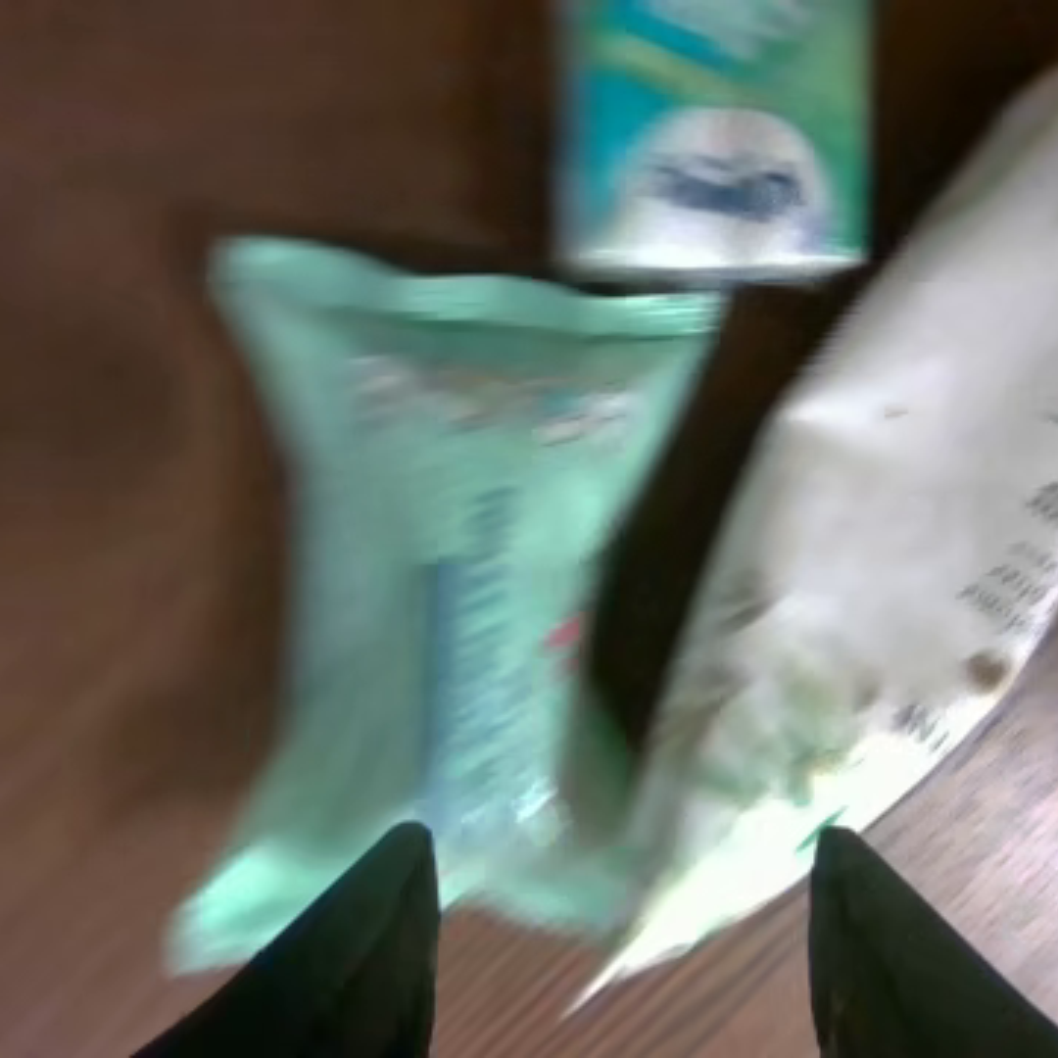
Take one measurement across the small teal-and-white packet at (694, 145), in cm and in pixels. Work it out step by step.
Actual span ≈ 6.1 cm
Edge pixels: (556, 145), (871, 145)
Span in pixels = 871 − 556 = 315 px
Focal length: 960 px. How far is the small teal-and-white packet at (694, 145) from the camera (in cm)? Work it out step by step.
Depth = focal length × actual span ÷ span in pixels = 960 × 6.1 ÷ 315 = 18.6 cm
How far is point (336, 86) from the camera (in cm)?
18.8
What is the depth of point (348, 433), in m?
0.176
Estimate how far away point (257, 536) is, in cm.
19.3
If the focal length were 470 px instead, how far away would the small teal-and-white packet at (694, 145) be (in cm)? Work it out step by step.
Depth = focal length × actual span ÷ span in pixels = 470 × 6.1 ÷ 315 = 9.1 cm
